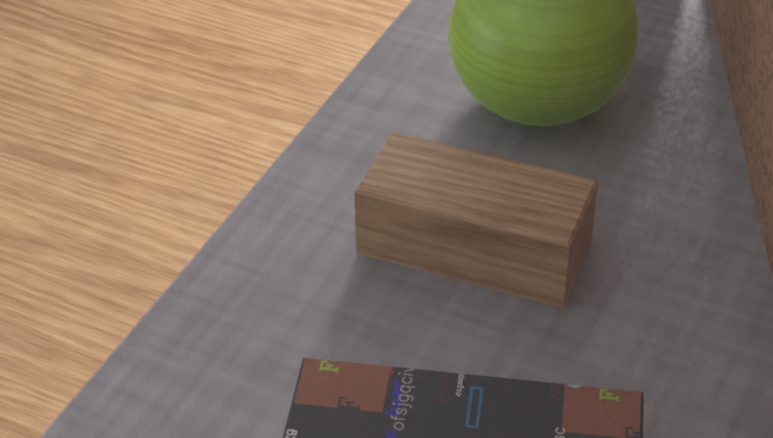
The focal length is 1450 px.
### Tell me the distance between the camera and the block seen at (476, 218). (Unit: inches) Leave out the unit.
16.3

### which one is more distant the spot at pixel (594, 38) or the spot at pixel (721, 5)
spot at pixel (721, 5)

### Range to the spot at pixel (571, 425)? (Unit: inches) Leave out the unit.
13.7

